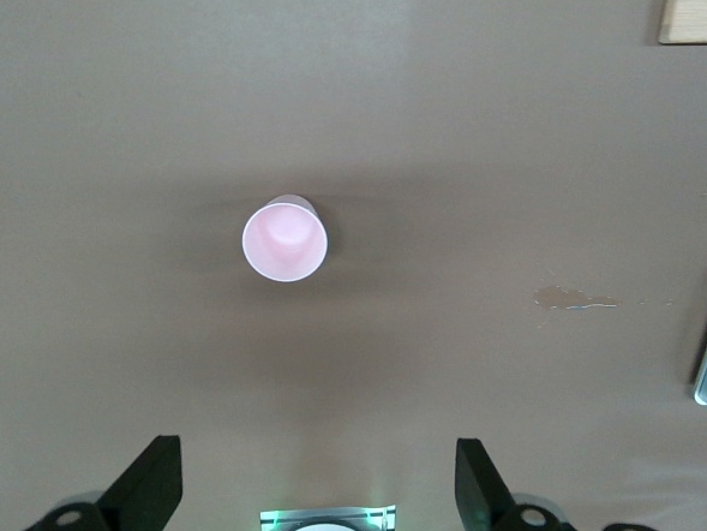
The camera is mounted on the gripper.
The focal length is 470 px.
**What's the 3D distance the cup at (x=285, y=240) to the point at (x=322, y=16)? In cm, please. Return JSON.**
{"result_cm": 22.2}

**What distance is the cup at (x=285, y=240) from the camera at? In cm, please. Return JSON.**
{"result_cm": 50.5}

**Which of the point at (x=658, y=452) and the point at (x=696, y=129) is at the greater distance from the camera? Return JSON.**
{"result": "point at (x=658, y=452)"}

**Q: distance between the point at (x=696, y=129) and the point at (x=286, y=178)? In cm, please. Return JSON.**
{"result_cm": 44.3}

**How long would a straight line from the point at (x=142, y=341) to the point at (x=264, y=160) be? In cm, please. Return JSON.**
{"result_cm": 26.0}

